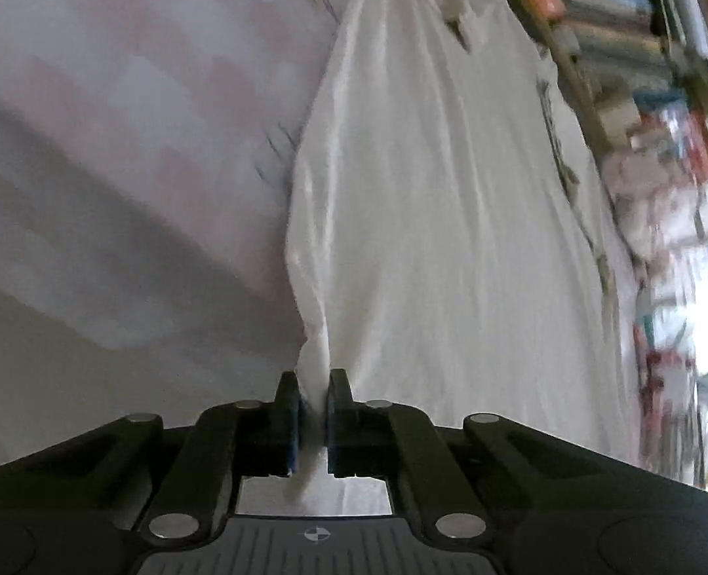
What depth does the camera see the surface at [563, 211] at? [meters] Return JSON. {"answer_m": 0.445}
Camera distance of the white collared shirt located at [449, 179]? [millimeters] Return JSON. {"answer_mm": 258}
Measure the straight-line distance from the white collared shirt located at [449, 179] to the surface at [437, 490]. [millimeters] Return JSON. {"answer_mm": 212}
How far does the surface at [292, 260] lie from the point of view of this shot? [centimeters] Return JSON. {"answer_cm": 16.0}
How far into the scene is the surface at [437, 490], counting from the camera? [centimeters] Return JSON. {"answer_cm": 6.9}
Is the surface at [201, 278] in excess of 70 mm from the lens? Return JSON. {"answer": true}
